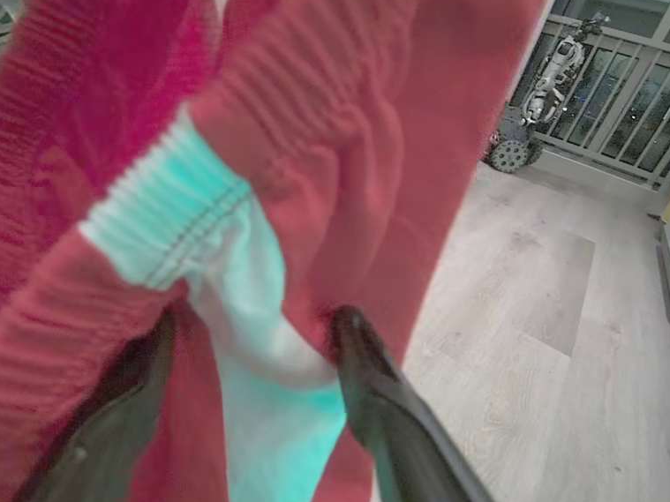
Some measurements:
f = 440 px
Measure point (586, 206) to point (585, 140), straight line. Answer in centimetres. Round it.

105 cm

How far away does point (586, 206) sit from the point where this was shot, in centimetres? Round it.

It's roughly 288 cm from the lens.

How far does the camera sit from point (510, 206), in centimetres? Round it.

I'd estimate 240 cm.

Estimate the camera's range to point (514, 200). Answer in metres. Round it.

Roughly 2.52 m from the viewpoint.

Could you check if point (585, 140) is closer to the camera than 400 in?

Yes.

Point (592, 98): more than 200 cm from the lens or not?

Yes.

